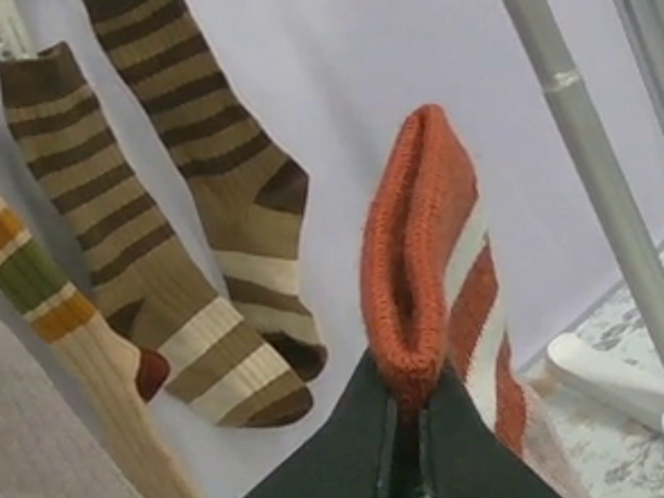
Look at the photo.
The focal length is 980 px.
<question>Could you check which is nearer to the camera, the point at (336, 458) or the cuff @ (429, 254)? Tell me briefly.</question>
<answer>The point at (336, 458).</answer>
<question>How far from the camera would you say the point at (628, 157) is in cm? Tell me briefly.</question>
<answer>Close to 90.1 centimetres.</answer>
<question>Estimate depth: the point at (44, 315). Report lengths in cm. Tell me briefly.</question>
<answer>Close to 56.8 centimetres.</answer>
<question>For this photo, is the point at (433, 490) or the point at (463, 302) closer to the camera? Tell me briefly.</question>
<answer>Pretty sure it's the point at (433, 490).</answer>
<question>Distance of the point at (465, 370) from the lens in cm? Tell me briefly.</question>
<answer>14.4 centimetres or so.</answer>
<question>How far away from the viewer does the point at (515, 143) sit in cm? Tell me briefly.</question>
<answer>I'd say 83.2 centimetres.</answer>
<question>The cuff @ (429, 254) and the point at (515, 143): distance in cm? Tell me briefly.</question>
<answer>approx 71.8 centimetres</answer>
